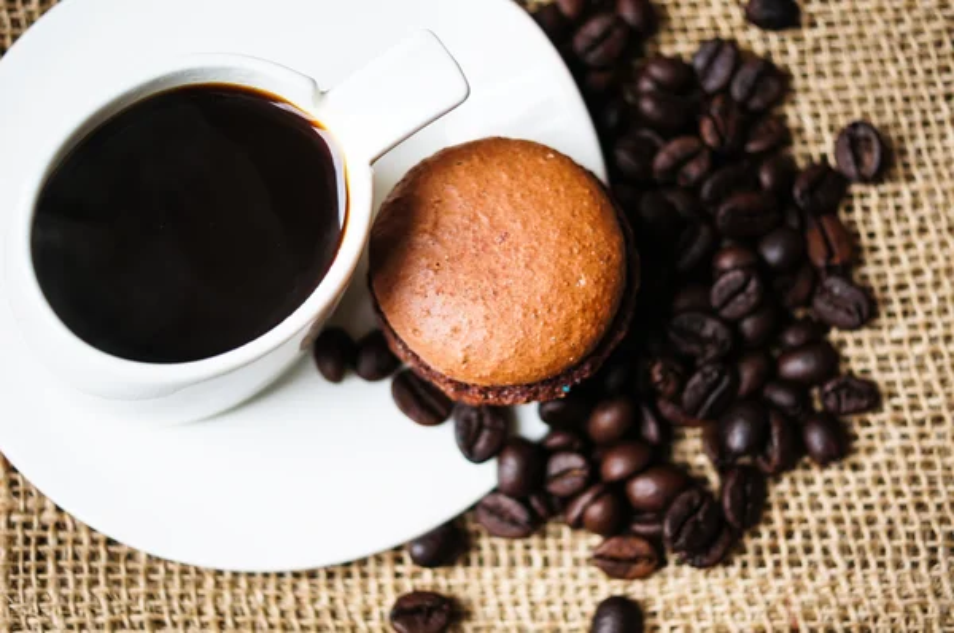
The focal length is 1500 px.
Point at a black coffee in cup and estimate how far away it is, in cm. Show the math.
Pixel: (188, 225)
Endpoints: (45, 295), (331, 151)
Span in pixels = √((331 - 45)² + (295 - 151)²) = 320 px
Real span ≈ 5.0 cm
Depth = focal length · real span / span in pixels = 1500 · 5.0 / 320 = 23.4 cm
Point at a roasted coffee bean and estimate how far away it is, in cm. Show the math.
Pixel: (743, 497)
Endpoints: (741, 530), (744, 466)
Span in pixels = √((744 - 741)² + (530 - 466)²) = 64 px
Real span ≈ 1.2 cm
Depth = focal length · real span / span in pixels = 1500 · 1.2 / 64 = 28.1 cm
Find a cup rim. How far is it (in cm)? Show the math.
Pixel: (150, 89)
Endpoints: (48, 331), (321, 121)
Span in pixels = √((321 - 48)² + (331 - 121)²) = 344 px
Real span ≈ 5.3 cm
Depth = focal length · real span / span in pixels = 1500 · 5.3 / 344 = 23.1 cm
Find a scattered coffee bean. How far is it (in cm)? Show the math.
Pixel: (627, 557)
Endpoints: (593, 555), (659, 560)
Span in pixels = √((659 - 593)² + (560 - 555)²) = 66 px
Real span ≈ 1.2 cm
Depth = focal length · real span / span in pixels = 1500 · 1.2 / 66 = 27.3 cm
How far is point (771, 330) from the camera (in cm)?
28.6
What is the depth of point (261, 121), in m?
0.238
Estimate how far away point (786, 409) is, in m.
0.285
